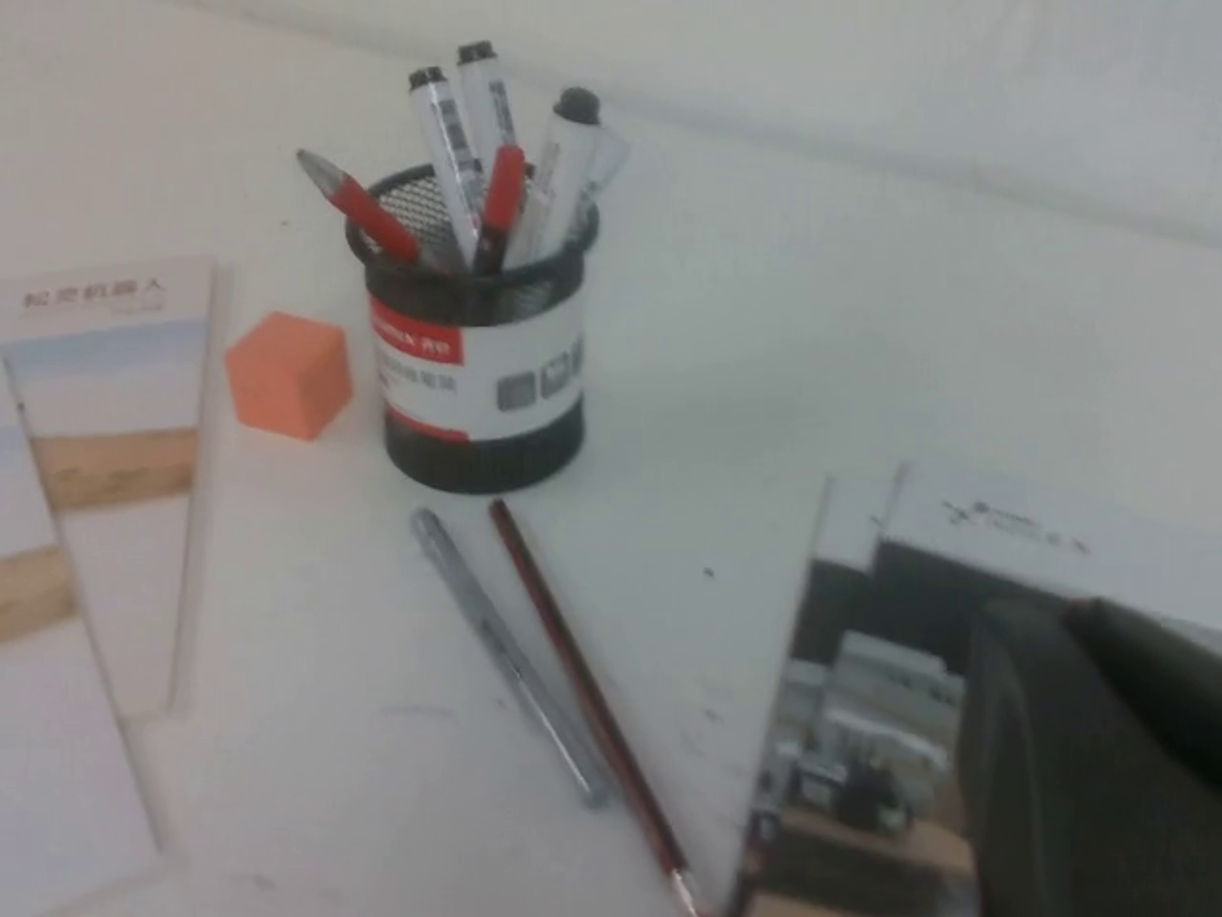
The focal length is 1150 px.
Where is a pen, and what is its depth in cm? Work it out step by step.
Pixel: (340, 190)
Opposite edges: (298, 150), (418, 259)
Apparent span = sqrt((418 - 298)^2 + (259 - 150)^2) = 162 px
Actual span: about 6.5 cm
Distance = focal length * actual span / apparent span = 1150 * 6.5 / 162 = 46.1 cm
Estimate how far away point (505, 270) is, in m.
0.433
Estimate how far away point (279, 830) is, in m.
0.346
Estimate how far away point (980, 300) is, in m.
0.593
